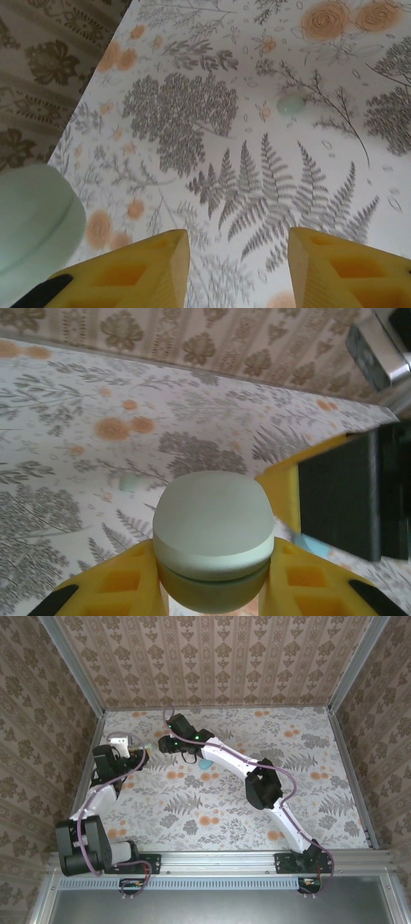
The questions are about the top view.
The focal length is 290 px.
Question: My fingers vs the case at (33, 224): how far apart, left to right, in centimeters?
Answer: 6.1cm left

